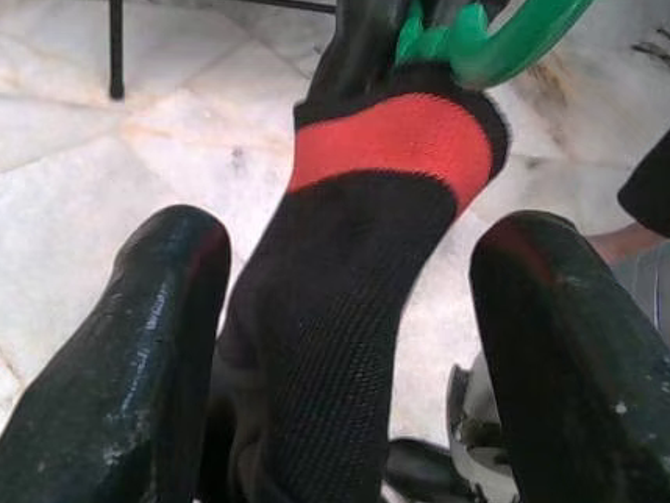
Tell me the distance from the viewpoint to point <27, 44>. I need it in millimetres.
1016mm
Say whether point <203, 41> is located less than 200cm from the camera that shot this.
yes
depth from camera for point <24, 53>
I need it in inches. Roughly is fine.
40in
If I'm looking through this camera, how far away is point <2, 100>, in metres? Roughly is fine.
0.96m
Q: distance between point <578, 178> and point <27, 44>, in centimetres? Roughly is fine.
95cm
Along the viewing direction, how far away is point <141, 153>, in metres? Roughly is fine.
0.94m
